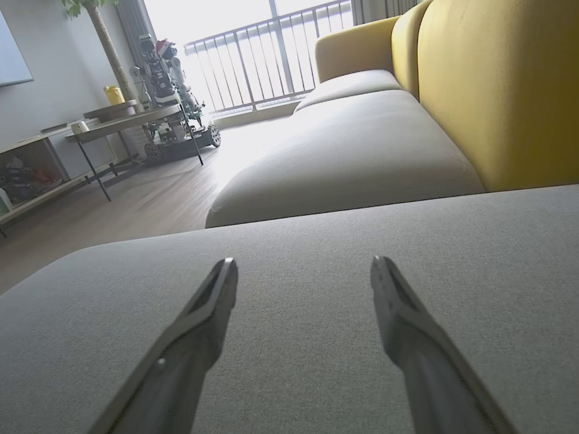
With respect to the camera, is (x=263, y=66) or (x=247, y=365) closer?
(x=247, y=365)

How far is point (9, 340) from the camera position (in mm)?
373

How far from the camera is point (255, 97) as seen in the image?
12.167ft

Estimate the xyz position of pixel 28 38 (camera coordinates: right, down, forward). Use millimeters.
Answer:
(-2043, -1398, 2567)

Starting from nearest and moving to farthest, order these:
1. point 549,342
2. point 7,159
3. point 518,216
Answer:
point 549,342, point 518,216, point 7,159

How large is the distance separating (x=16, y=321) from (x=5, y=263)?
1.738 metres

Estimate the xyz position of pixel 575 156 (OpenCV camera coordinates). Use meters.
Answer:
(0.419, -0.088, 0.471)

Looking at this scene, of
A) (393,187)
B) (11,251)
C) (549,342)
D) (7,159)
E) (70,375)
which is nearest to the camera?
(549,342)

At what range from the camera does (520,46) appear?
455mm

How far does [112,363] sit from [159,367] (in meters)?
0.270

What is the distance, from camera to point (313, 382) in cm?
22.4

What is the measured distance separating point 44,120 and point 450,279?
126.74 inches

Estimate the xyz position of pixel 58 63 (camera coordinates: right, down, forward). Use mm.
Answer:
(-1943, -1295, 2791)

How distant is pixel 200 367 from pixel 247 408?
16.6cm

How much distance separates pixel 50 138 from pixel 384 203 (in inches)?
100.57

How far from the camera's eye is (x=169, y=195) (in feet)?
6.567

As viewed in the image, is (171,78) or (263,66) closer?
(171,78)

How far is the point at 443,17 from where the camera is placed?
0.856 metres

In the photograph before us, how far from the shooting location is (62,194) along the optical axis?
279.1 centimetres

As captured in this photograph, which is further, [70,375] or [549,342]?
[70,375]

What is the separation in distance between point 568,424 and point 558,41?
48.1 cm

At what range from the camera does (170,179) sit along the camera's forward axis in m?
2.319

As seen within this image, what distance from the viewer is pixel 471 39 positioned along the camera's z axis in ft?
2.046
